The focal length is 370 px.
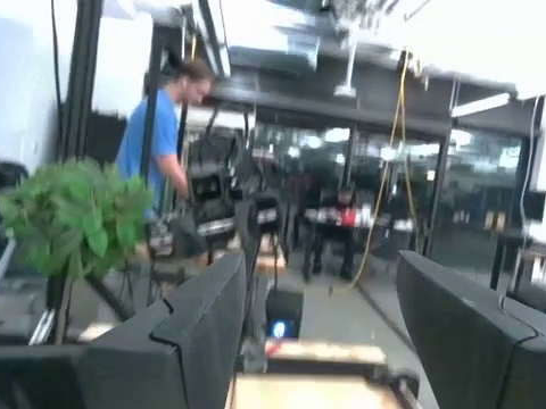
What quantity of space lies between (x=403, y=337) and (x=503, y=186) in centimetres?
291.0

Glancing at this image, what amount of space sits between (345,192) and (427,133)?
133.2 centimetres

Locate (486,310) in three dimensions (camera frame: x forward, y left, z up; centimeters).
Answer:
(6.9, -4.1, -2.0)

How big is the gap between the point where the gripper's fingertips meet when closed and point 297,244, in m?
4.869

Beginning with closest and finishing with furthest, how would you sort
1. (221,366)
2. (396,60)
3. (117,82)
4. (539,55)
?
(221,366) → (539,55) → (117,82) → (396,60)

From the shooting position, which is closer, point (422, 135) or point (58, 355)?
point (58, 355)

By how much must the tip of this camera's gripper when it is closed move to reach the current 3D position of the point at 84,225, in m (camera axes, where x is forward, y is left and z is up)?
(0.412, 0.273, -0.011)

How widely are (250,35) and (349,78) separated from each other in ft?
4.802

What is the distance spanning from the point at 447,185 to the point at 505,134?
103.0cm

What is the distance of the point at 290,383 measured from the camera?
807 millimetres

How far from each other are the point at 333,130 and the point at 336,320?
2.484 metres

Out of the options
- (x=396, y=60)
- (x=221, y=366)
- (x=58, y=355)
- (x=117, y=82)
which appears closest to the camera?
(x=58, y=355)

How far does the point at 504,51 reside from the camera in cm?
325.8

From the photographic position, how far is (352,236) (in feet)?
15.322

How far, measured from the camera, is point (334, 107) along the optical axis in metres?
4.770

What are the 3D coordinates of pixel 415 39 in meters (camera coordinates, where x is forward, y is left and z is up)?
(3.601, -1.431, 1.657)

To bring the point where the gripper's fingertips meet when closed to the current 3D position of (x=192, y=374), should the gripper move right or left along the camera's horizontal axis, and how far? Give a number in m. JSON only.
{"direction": "left", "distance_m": 0.030}

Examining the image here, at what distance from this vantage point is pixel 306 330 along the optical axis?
3.169 m

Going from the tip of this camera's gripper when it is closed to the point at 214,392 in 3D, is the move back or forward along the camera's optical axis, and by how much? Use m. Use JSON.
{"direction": "back", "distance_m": 0.033}

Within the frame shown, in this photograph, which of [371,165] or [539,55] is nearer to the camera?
[539,55]

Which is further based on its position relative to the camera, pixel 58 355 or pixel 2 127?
pixel 2 127

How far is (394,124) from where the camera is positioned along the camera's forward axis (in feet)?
15.596

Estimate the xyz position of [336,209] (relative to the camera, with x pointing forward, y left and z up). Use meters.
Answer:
(4.598, -0.793, -0.062)

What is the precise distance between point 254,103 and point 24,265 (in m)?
4.544

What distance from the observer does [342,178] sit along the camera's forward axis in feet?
15.969

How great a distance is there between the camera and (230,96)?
15.824ft

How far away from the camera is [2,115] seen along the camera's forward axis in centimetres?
333.9
